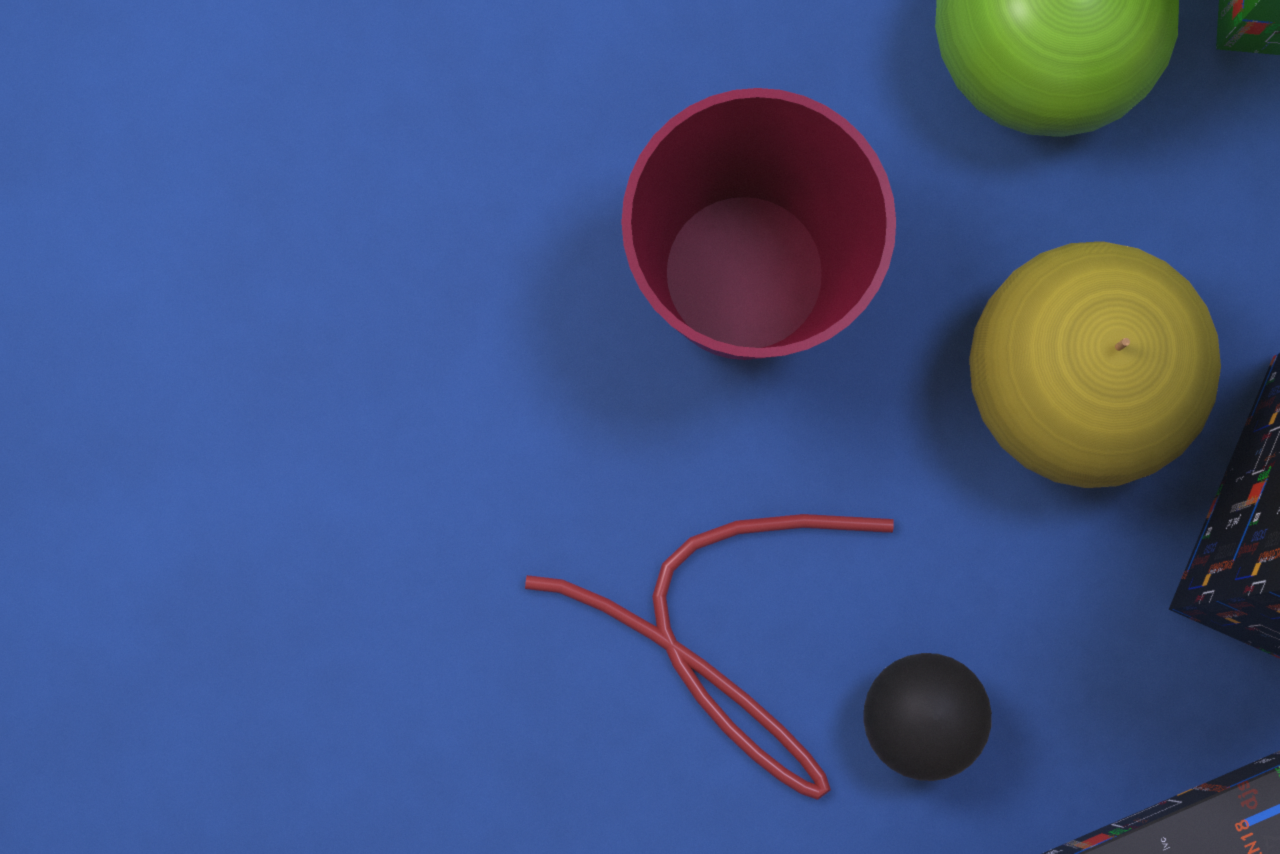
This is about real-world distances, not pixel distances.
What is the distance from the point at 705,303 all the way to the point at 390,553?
14.1cm

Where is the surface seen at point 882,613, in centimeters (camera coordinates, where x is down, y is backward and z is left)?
(6.5, -78.7, -8.4)

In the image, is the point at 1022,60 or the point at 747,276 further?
the point at 747,276

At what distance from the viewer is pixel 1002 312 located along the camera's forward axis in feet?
2.44

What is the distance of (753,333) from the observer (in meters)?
0.79

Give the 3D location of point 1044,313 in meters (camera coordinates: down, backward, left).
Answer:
(-0.037, -0.730, -0.130)

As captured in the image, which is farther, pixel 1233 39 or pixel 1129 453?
pixel 1233 39

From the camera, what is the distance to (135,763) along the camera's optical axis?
77.8 cm

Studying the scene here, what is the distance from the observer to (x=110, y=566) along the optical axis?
786mm

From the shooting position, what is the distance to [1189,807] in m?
0.74

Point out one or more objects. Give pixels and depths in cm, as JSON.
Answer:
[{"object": "ball", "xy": [927, 716], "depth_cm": 74.0}]

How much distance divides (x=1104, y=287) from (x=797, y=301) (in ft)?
0.38

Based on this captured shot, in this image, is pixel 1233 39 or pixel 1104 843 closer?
pixel 1104 843

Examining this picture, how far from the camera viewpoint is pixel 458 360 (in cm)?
79.6

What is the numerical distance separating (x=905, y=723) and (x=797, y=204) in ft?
0.60

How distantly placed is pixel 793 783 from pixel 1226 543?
0.17 metres

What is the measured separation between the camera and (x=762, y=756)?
30.54 inches

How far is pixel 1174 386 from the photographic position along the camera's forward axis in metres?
0.72
